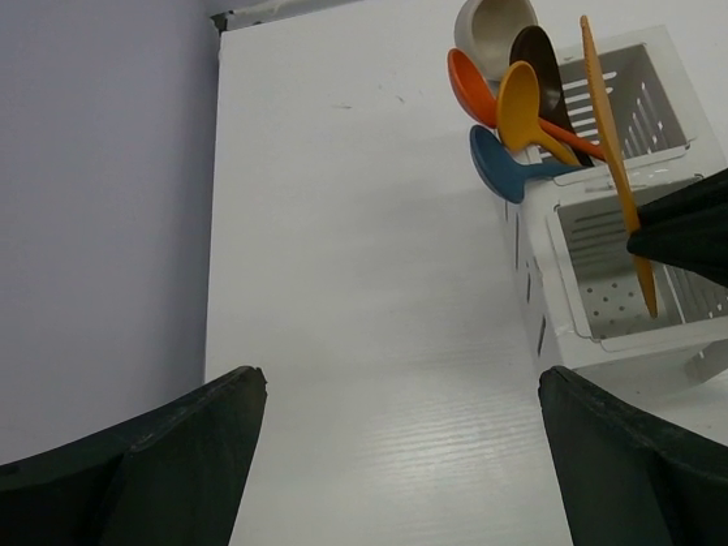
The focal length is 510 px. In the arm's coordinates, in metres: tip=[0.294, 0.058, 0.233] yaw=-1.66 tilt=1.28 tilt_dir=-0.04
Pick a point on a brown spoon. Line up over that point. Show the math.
Brown spoon: pixel (533, 47)
Spot straight below the gripper: (465, 458)
Offset right in the picture ≈ 0.056 m
Offset up in the picture ≈ 0.191 m
Picture right, in the arm's axes = (cos(yaw), sin(yaw)) = (cos(-1.66), sin(-1.66)) = (-0.089, -0.996)
Picture up, in the arm's axes = (-sin(yaw), cos(yaw)) = (0.996, -0.089)
Move = offset right × picture right + offset up × picture up = 0.056 × (-0.089, -0.996) + 0.191 × (0.996, -0.089) = (0.185, -0.073) m
Goal = tip + move = (0.294, 0.058) + (0.185, -0.073) = (0.479, -0.015) m
Length of the move = √(0.185² + (-0.073)²) = 0.199 m
Lined up before the move (within 0.02 m)? 0.199 ≥ 0.02, so no
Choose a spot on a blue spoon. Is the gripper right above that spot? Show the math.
Blue spoon: pixel (500, 171)
Spot straight below the gripper: (465, 458)
Offset right in the picture ≈ 0.035 m
Offset up in the picture ≈ 0.108 m
Picture right, in the arm's axes = (cos(yaw), sin(yaw)) = (cos(-1.66), sin(-1.66)) = (-0.089, -0.996)
Picture up, in the arm's axes = (-sin(yaw), cos(yaw)) = (0.996, -0.089)
Move = offset right × picture right + offset up × picture up = 0.035 × (-0.089, -0.996) + 0.108 × (0.996, -0.089) = (0.104, -0.044) m
Goal = tip + move = (0.294, 0.058) + (0.104, -0.044) = (0.398, 0.014) m
Length of the move = √(0.104² + (-0.044)²) = 0.113 m
Lined up (within 0.02 m)? 0.113 ≥ 0.02, so no
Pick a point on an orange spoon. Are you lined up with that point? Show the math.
Orange spoon: pixel (472, 91)
Spot straight below the gripper: (465, 458)
Offset right in the picture ≈ 0.024 m
Offset up in the picture ≈ 0.147 m
Picture right, in the arm's axes = (cos(yaw), sin(yaw)) = (cos(-1.66), sin(-1.66)) = (-0.089, -0.996)
Picture up, in the arm's axes = (-sin(yaw), cos(yaw)) = (0.996, -0.089)
Move = offset right × picture right + offset up × picture up = 0.024 × (-0.089, -0.996) + 0.147 × (0.996, -0.089) = (0.144, -0.037) m
Goal = tip + move = (0.294, 0.058) + (0.144, -0.037) = (0.438, 0.021) m
Length of the move = √(0.144² + (-0.037)²) = 0.149 m
Lined up (within 0.02 m)? 0.149 ≥ 0.02, so no
